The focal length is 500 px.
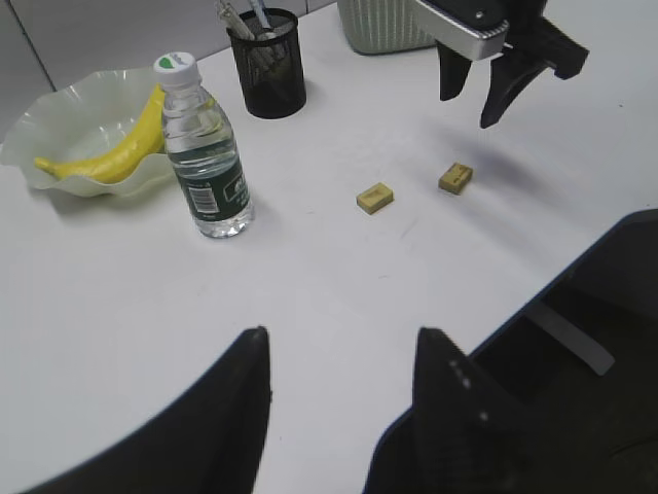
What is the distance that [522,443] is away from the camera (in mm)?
73

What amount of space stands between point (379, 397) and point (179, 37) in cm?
56.9

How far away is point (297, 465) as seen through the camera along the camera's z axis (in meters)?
0.338

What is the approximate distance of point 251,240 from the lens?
19.02 inches

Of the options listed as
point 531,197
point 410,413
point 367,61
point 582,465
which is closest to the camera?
point 582,465

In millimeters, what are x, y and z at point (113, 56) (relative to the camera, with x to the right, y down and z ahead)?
(-281, -224, 663)

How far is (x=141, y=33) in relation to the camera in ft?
2.198

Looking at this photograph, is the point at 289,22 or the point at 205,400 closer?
the point at 205,400

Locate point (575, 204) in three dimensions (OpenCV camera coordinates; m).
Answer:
(0.232, -0.023, 0.481)

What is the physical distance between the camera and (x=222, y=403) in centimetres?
8.3

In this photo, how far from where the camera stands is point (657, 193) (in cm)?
48.2

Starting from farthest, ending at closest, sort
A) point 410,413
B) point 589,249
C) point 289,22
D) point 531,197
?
point 289,22, point 531,197, point 589,249, point 410,413

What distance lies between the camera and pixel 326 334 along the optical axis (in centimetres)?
40.5

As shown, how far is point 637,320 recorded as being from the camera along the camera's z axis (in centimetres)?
119.4

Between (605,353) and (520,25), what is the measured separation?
0.964 m

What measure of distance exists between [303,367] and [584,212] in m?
0.296

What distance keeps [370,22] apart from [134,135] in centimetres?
33.3

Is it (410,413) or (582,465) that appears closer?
(582,465)

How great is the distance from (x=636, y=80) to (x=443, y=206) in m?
0.320

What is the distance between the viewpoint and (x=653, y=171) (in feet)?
1.648

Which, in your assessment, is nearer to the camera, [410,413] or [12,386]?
[410,413]

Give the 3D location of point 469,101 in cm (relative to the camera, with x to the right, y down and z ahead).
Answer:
(16.8, -15.2, 60.9)

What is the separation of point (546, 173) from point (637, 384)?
83.0 cm
